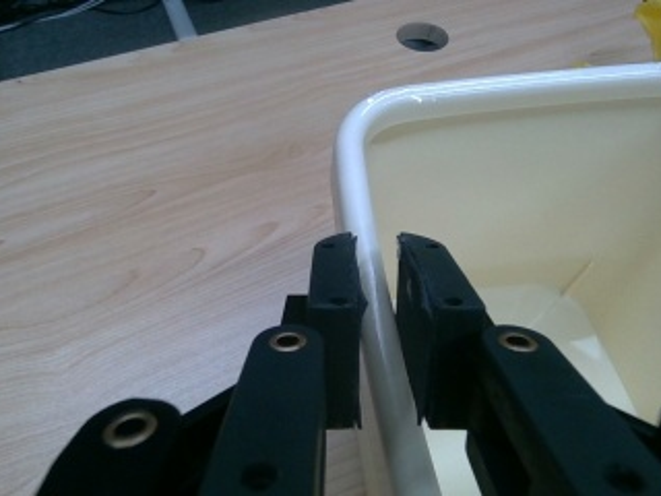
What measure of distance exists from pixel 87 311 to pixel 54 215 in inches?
3.23

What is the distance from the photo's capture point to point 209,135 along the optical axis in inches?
13.58

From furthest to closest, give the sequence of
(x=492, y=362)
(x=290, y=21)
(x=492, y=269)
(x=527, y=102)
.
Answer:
(x=290, y=21) > (x=492, y=269) > (x=527, y=102) > (x=492, y=362)

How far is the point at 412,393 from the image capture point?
0.293ft

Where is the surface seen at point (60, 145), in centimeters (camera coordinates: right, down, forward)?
(-20.3, -7.7, 33.7)

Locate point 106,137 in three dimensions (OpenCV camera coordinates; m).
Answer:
(-0.171, -0.084, 0.342)

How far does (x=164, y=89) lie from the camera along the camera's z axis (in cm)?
37.4

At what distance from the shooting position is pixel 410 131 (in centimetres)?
17.0

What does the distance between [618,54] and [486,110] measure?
0.348 m

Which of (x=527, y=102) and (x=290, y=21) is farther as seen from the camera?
(x=290, y=21)

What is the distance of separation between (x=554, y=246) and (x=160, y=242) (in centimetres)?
23.2

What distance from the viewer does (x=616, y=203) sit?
0.676ft

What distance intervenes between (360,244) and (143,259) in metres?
0.211

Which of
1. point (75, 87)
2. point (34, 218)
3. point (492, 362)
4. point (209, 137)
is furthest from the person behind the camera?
point (75, 87)

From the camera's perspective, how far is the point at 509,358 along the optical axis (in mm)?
67

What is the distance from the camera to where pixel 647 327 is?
22.3 centimetres

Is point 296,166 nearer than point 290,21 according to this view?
Yes

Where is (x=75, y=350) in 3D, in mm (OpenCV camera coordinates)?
(-142, 57, 248)

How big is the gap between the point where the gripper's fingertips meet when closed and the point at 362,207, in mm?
22

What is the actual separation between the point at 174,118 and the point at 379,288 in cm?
30.8

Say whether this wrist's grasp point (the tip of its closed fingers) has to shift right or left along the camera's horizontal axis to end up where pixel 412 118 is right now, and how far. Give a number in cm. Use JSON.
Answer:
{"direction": "right", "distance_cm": 2.0}

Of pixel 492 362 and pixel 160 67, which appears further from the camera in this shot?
pixel 160 67

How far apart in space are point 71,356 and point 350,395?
8.79 inches

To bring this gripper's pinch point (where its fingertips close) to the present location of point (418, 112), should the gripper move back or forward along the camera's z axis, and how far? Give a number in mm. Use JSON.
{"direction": "forward", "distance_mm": 50}

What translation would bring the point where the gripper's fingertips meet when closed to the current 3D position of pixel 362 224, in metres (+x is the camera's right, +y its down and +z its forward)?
(-0.002, -0.014, 0.005)

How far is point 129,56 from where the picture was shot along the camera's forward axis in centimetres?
40.0

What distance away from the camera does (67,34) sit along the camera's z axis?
4.965 feet
